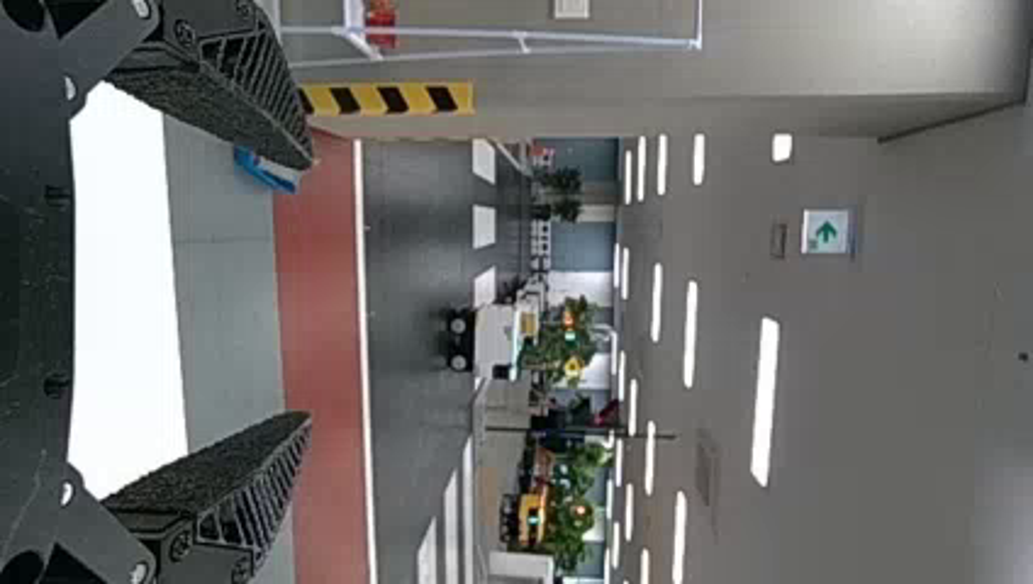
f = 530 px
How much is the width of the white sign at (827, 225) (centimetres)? 24.3
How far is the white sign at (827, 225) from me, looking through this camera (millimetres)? 2756
